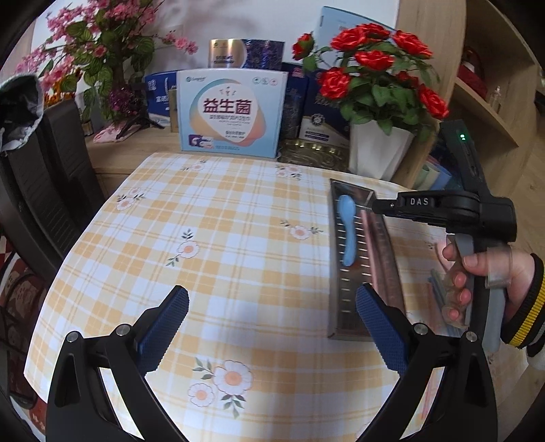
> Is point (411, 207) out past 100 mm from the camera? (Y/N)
Y
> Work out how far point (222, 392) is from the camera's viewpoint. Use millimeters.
about 155 mm
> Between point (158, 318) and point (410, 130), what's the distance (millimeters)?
about 507 mm
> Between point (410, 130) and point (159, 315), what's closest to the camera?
point (159, 315)
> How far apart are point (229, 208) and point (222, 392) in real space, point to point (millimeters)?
about 273 mm
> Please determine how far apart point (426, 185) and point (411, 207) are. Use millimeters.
about 501 mm
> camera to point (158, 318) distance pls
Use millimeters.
about 74 mm
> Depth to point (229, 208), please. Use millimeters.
about 345 mm
